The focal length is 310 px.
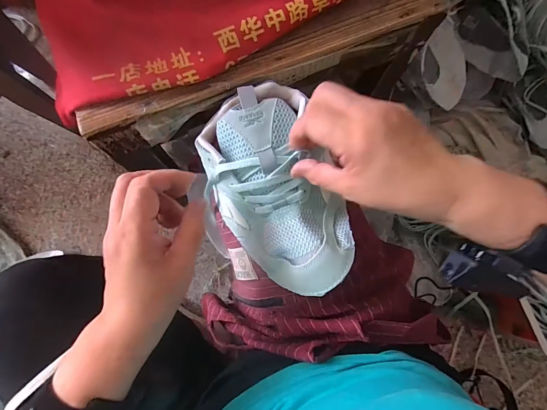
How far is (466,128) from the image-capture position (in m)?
0.73

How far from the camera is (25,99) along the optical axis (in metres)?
0.56

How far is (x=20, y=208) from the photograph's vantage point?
2.451 ft

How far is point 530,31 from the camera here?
63.8 centimetres

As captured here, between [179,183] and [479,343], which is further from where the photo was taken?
[479,343]

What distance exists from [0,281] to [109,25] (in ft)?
0.93

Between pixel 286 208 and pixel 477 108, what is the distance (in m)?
0.74

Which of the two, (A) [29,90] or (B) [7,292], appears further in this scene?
(A) [29,90]

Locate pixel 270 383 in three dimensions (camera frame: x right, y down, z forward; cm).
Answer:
(-0.3, 17.2, 30.1)

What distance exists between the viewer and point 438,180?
22.2 cm

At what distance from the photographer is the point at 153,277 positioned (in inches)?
9.15

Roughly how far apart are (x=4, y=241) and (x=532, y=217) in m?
0.95

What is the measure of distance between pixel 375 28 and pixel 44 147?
80.6cm

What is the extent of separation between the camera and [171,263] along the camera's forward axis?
0.24 metres

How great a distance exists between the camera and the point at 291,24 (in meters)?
0.32

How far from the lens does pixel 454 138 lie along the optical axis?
2.428 ft

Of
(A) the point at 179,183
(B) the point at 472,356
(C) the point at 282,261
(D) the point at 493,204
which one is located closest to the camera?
(D) the point at 493,204

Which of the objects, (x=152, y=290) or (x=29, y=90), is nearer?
(x=152, y=290)

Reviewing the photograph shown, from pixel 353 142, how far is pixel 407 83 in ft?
1.63

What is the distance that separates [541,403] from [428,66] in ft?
2.67

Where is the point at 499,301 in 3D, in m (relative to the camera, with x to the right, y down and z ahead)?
(0.484, 0.207, 0.668)

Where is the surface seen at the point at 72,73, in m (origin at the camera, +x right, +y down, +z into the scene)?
(-0.204, -0.134, 0.316)

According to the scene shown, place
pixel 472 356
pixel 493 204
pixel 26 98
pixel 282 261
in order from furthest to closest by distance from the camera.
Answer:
pixel 472 356 > pixel 26 98 > pixel 282 261 > pixel 493 204
